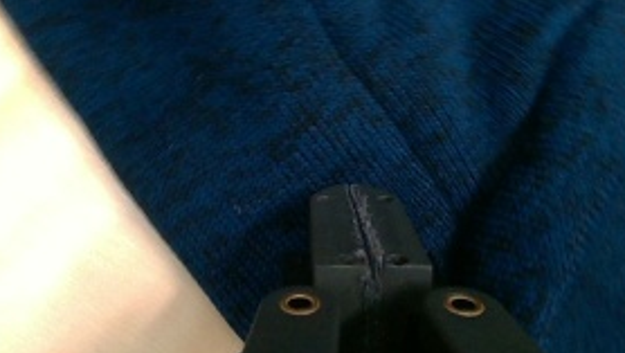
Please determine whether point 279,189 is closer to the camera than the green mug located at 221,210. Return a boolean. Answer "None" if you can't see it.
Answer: None
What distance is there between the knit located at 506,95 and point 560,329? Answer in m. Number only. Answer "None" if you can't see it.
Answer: 0.058
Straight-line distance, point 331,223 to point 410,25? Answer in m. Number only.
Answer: 0.065
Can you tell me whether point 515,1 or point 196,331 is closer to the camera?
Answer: point 196,331
